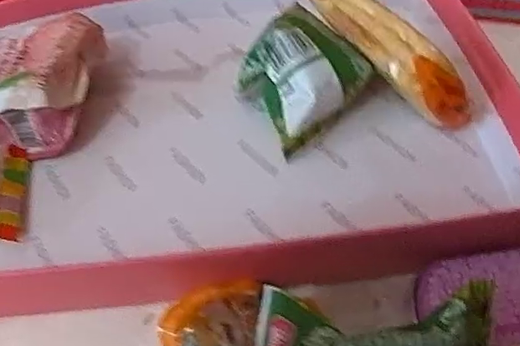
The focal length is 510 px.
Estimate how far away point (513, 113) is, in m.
0.176
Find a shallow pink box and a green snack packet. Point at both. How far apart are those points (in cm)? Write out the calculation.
Shallow pink box: pixel (174, 190), depth ~ 18.0 cm
Green snack packet: pixel (300, 69), depth ~ 17.9 cm
Offset in the image plane ~ 6.3 cm
Depth offset = 18.0 - 17.9 = 0.1 cm
Straight-line distance = sqrt(offset in the image plane**2 + depth offset**2) = sqrt(6.3**2 + 0.1**2) = 6.3 cm
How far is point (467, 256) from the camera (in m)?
0.155
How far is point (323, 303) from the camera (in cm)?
15.7
